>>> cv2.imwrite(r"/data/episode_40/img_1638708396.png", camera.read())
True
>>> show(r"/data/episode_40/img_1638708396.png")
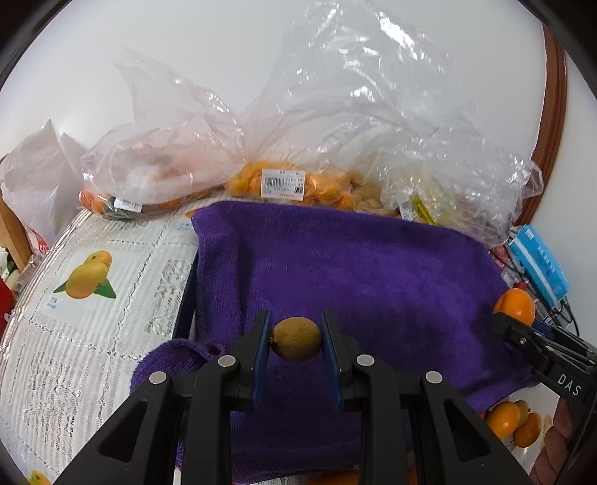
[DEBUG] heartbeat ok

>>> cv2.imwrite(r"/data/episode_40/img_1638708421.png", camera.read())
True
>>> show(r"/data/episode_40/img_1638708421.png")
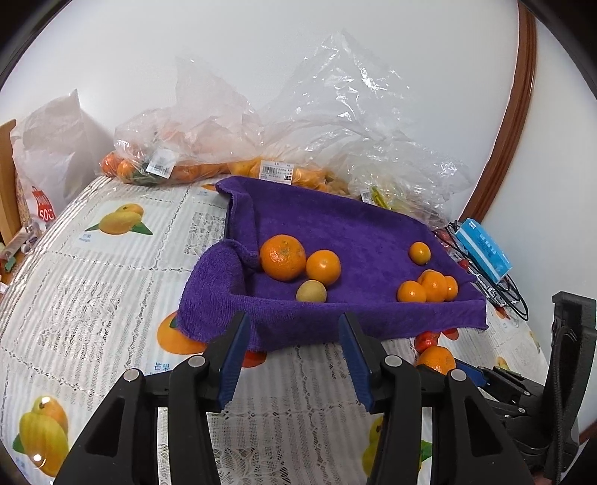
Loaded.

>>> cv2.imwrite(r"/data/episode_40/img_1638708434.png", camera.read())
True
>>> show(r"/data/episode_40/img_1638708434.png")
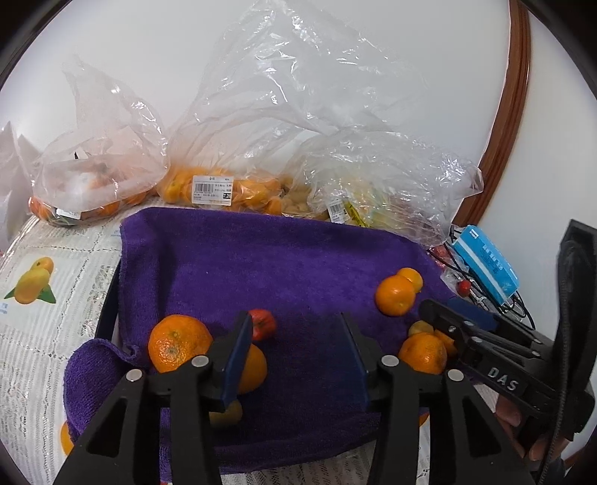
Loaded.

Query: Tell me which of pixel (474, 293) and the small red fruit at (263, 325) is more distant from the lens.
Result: pixel (474, 293)
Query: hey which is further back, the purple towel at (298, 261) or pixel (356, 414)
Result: the purple towel at (298, 261)
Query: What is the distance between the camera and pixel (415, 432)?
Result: roughly 42 mm
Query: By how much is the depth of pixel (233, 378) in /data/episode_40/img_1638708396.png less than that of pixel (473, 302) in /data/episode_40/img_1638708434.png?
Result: 221 mm
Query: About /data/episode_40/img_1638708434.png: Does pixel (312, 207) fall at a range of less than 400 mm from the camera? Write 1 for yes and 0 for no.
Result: 1
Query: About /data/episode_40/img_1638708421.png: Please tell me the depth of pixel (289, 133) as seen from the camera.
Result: roughly 268 mm
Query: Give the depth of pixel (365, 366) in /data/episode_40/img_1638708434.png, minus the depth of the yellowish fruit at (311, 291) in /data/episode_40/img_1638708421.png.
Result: -111 mm
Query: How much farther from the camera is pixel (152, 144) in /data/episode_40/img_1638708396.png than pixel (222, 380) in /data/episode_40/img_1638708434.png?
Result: 97 mm
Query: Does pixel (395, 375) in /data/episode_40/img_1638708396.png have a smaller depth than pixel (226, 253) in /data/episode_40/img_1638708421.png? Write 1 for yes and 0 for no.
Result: 1
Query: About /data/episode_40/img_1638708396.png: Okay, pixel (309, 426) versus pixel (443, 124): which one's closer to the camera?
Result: pixel (309, 426)
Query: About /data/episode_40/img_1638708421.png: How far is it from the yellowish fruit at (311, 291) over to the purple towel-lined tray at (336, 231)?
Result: roughly 151 mm
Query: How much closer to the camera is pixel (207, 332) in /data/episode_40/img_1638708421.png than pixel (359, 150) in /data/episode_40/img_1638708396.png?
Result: 103 mm
